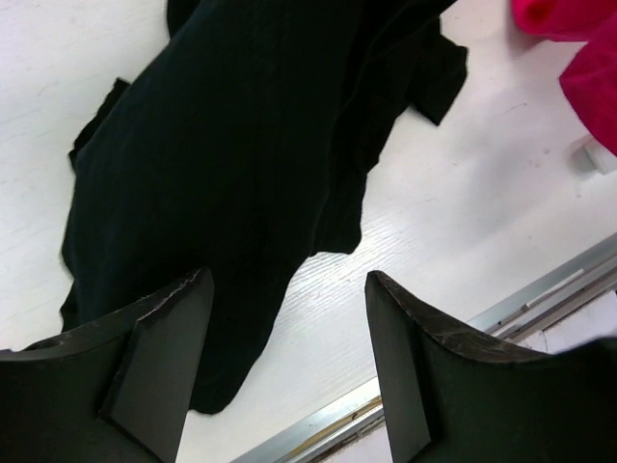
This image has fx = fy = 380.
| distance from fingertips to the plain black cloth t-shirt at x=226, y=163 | 50 mm |
